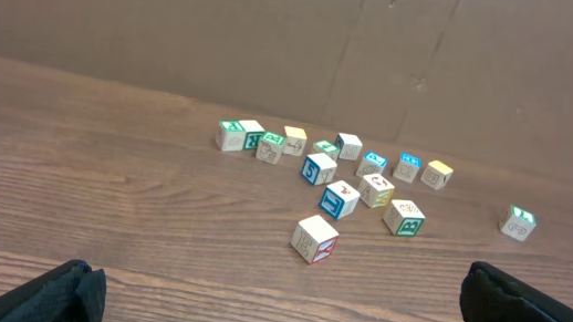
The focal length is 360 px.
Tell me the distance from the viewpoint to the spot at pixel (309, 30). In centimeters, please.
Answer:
Maybe 57.3 cm.
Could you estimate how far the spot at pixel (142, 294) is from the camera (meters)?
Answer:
Its depth is about 0.273 m.
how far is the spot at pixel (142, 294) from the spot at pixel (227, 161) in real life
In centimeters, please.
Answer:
Just about 22.3 cm.
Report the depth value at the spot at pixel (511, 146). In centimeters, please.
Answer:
It's roughly 69.8 cm from the lens.
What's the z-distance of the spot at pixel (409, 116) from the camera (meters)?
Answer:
Somewhere near 0.656 m.
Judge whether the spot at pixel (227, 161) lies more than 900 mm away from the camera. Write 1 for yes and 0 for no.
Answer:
0
